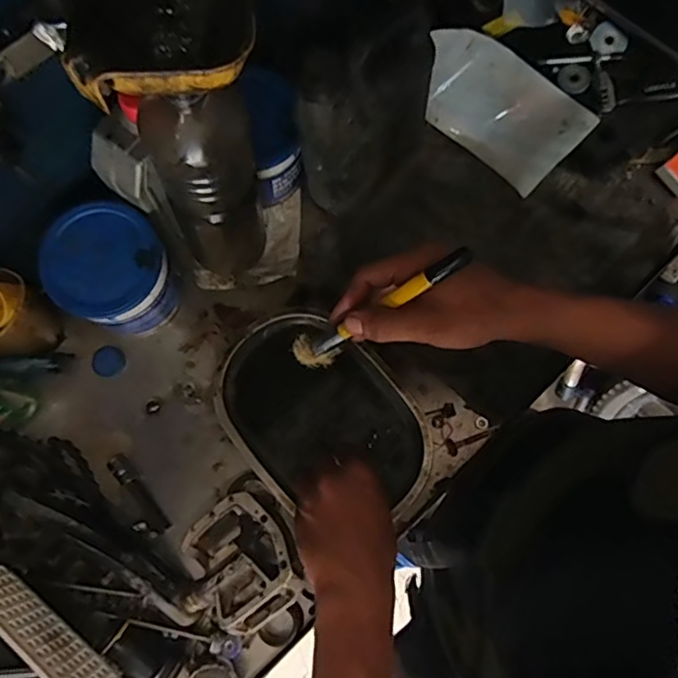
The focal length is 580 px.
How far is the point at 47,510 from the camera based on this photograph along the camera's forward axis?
477mm

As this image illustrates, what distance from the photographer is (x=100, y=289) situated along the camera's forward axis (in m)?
0.502

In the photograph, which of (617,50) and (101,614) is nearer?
(101,614)

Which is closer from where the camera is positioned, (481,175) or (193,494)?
(193,494)

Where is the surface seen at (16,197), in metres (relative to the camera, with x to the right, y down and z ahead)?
(-0.289, -0.127, 0.519)

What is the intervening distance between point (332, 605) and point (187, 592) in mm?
169

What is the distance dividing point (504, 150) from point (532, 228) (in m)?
0.091

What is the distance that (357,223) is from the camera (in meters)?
0.605

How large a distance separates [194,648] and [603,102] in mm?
643

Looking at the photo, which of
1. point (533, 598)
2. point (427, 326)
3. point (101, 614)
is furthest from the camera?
point (101, 614)

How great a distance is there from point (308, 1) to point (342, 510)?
0.479 metres

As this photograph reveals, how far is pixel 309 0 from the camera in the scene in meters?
0.565

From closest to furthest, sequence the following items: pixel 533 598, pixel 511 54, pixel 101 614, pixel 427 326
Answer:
1. pixel 533 598
2. pixel 427 326
3. pixel 101 614
4. pixel 511 54

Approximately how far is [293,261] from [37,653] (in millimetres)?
394

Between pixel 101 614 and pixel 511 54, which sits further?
pixel 511 54

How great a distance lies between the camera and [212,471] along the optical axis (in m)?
0.554

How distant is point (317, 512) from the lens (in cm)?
44.9

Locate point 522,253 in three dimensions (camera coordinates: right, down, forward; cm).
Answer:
(19.1, -8.9, 60.2)

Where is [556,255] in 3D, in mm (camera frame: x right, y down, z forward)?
(226, -86, 599)

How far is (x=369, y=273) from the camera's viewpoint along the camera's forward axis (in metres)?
0.435

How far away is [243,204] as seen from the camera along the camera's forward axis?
1.541ft

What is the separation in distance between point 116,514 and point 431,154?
0.484m

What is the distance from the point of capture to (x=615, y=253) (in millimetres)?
592
